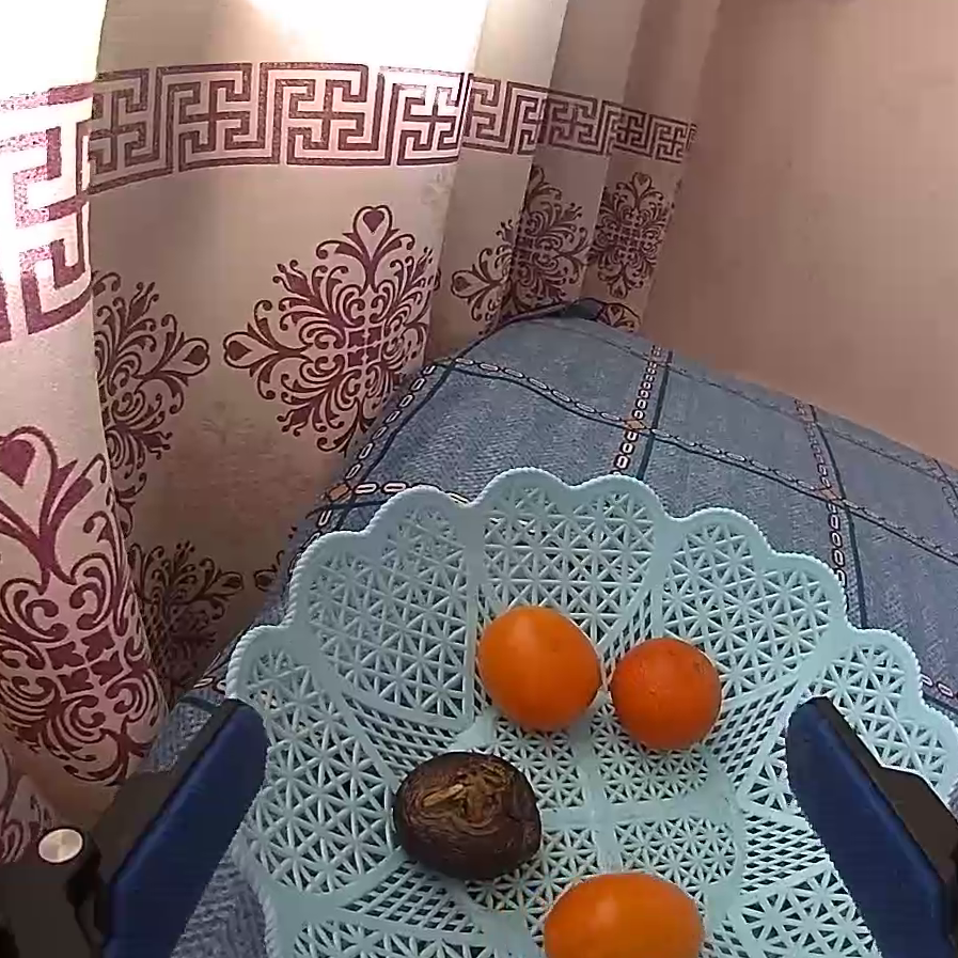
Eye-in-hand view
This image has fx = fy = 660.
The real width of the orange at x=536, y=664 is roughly 36 millimetres.
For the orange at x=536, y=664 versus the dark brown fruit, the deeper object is the orange.
